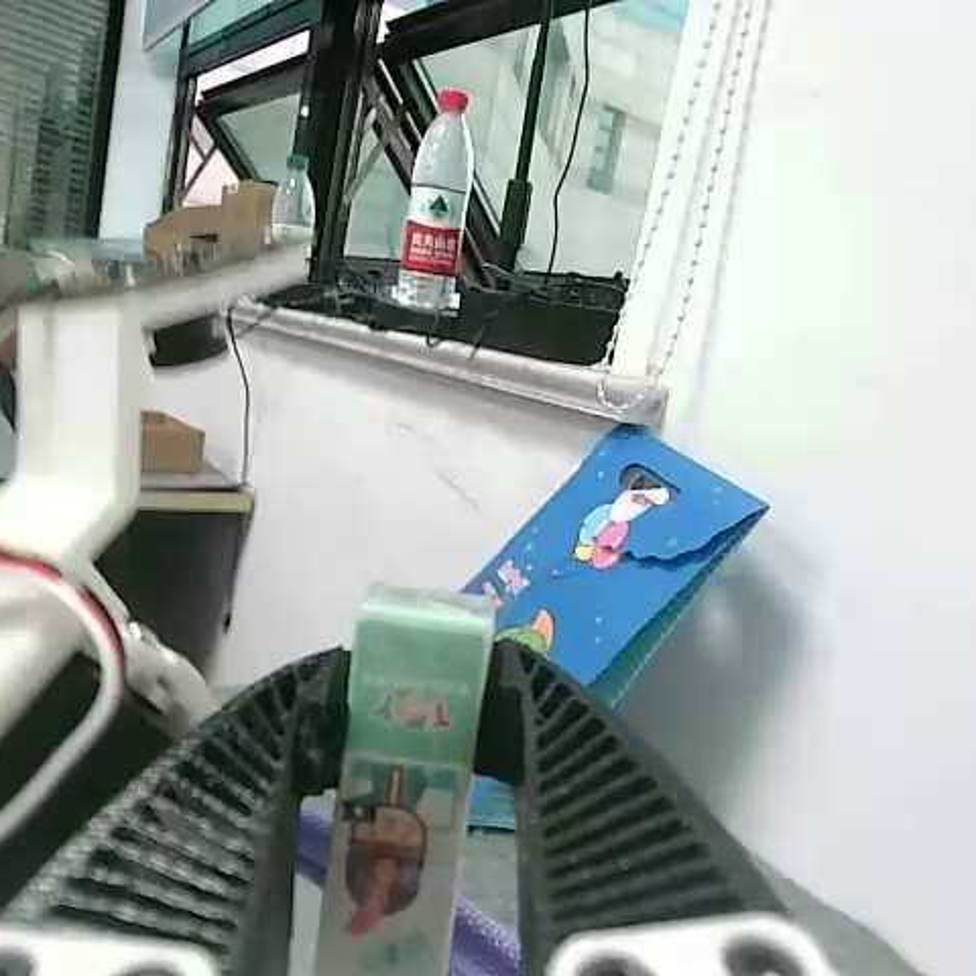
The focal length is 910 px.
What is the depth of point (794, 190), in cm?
59.8
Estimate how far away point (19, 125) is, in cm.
227.8
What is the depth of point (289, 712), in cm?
10.9
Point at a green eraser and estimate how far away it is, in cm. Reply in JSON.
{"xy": [405, 796], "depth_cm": 12.1}
